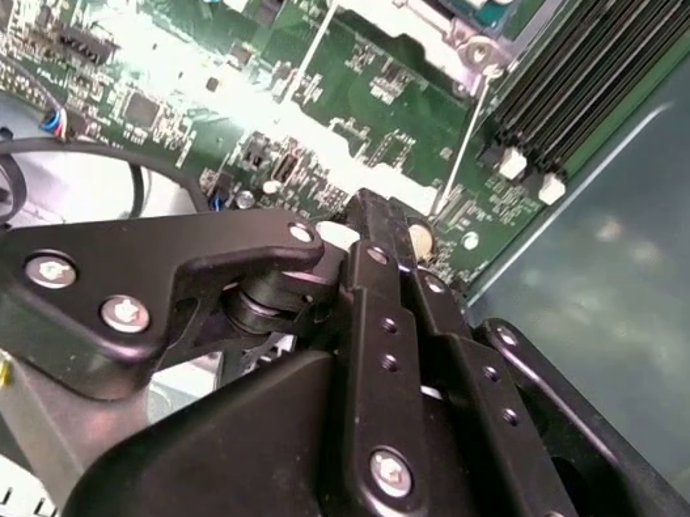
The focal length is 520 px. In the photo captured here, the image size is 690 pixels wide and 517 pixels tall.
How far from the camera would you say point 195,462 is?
61mm

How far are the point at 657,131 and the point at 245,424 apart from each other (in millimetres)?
190

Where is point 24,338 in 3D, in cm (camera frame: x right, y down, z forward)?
(-4.3, 1.1, 6.8)

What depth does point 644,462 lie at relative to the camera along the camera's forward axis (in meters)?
0.10

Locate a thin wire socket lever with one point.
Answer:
[464, 145]

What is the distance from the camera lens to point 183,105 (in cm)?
19.9

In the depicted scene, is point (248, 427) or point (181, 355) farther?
point (181, 355)

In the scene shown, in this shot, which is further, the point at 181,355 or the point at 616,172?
the point at 616,172

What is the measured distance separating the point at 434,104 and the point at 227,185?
9.0 cm

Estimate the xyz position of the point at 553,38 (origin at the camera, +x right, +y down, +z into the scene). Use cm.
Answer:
(7.5, -7.9, 18.7)

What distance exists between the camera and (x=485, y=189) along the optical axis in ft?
0.72

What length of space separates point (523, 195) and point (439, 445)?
16.1 cm

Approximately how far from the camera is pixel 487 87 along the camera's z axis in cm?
19.7

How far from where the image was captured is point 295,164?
0.21m

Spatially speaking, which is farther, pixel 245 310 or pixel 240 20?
pixel 240 20

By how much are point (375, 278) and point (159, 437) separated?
0.214 ft

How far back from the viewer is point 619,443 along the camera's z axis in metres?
0.10

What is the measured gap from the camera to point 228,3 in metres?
0.16
